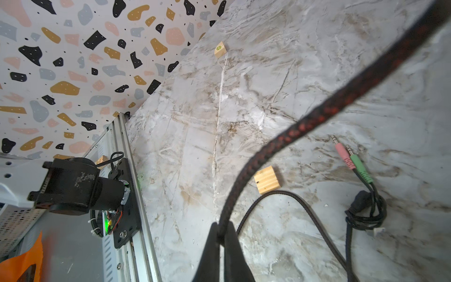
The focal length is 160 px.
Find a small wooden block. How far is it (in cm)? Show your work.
Location: (265, 177)
Opposite edges: (256, 184), (275, 176)
Apparent size = √((275 − 256)² + (184 − 176)²) = 21 px
Physical size ≈ 2.9 cm
Depth = focal length × physical size / apparent size = 160 × 2.9 / 21 = 22.1 cm
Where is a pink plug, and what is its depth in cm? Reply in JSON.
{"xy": [340, 148], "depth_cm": 20.3}
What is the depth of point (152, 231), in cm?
30.6
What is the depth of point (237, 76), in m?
0.356
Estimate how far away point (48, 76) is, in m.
0.431
